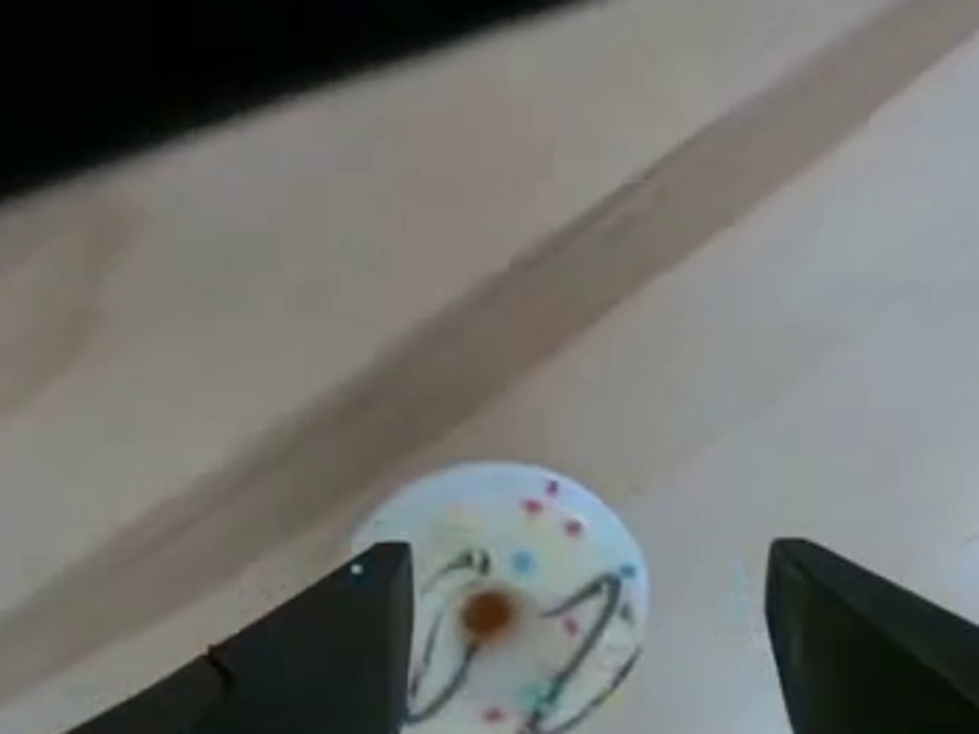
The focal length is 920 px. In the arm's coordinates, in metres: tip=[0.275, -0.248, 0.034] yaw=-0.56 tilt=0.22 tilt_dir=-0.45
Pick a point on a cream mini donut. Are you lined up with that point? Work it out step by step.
Cream mini donut: pixel (504, 648)
Going straight down, the gripper lands at: (533, 487)
Error right in the picture ≈ -0.005 m
Error up in the picture ≈ -0.026 m
Picture right, in the arm's axes = (cos(yaw), sin(yaw)) = (cos(-0.56), sin(-0.56)) = (0.847, -0.531)
Picture up, in the arm's axes = (-sin(yaw), cos(yaw)) = (0.531, 0.847)
Move = error right × picture right + error up × picture up = -0.005 × (0.847, -0.531) + (-0.026) × (0.531, 0.847) = (-0.018, -0.019) m
Target = tip + move = (0.275, -0.248) + (-0.018, -0.019) = (0.257, -0.267) m
Length of the move = √((-0.018)² + (-0.019)²) = 0.026 m
Lined up (within 0.02 m)? 0.026 ≥ 0.02, so no
